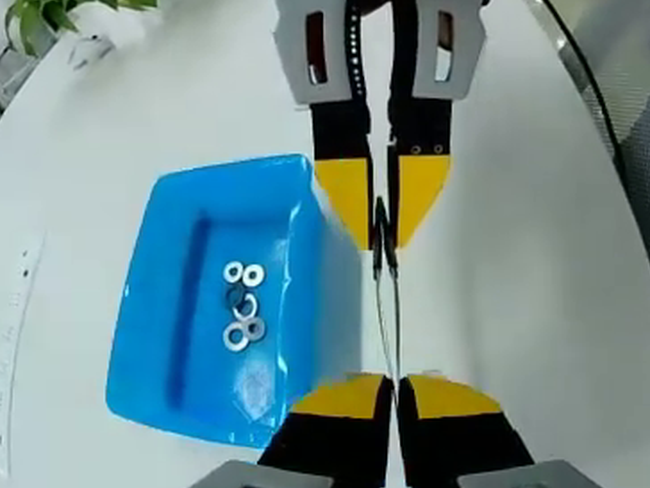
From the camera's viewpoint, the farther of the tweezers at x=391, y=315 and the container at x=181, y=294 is the container.
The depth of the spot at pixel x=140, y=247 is 23 cm.
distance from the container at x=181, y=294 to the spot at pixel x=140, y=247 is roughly 5 cm
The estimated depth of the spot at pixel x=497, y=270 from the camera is 21 cm.
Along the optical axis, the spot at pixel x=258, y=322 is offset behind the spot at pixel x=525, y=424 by 7 cm.
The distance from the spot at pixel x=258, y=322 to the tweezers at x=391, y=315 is 8 cm.
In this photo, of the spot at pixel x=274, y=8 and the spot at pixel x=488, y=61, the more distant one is the spot at pixel x=274, y=8.
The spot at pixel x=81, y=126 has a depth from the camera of 46 cm.
